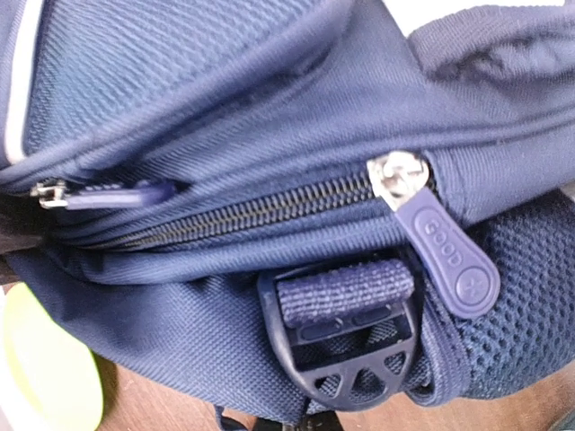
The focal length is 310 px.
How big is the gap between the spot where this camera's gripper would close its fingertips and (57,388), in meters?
0.276

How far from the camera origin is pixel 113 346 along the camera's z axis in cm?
6.9

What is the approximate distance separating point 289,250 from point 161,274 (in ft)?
0.118

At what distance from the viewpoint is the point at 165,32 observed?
5.7 centimetres

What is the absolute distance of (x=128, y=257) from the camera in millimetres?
78

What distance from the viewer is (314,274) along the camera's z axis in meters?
0.072

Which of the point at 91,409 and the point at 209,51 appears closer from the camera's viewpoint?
the point at 209,51

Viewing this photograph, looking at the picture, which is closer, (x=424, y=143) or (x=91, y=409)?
(x=424, y=143)

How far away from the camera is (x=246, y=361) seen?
0.066 meters

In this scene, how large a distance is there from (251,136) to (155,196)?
2.6cm

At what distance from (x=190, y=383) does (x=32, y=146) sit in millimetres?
76

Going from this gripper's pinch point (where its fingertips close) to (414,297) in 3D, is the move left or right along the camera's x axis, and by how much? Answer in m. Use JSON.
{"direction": "right", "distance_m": 0.027}

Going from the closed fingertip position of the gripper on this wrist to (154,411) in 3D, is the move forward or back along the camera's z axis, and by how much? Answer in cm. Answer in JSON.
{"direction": "forward", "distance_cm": 10.2}

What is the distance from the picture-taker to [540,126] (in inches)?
2.36

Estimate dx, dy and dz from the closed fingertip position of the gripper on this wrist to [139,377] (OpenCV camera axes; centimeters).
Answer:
(-12.3, 7.6, 10.5)

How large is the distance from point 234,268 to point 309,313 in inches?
0.81

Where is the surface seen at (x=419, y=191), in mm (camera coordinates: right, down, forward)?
(28, -5, 63)

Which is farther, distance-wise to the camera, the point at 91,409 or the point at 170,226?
the point at 91,409

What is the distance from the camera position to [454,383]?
6.1 centimetres

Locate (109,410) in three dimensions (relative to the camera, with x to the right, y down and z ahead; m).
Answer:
(-0.163, 0.176, 0.198)

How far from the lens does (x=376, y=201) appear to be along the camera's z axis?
65mm

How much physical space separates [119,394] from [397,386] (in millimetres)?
246

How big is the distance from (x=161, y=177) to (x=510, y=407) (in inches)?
11.30

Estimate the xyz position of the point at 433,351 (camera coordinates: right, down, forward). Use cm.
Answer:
(3.4, 3.3, 6.3)

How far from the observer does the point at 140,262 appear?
77 mm
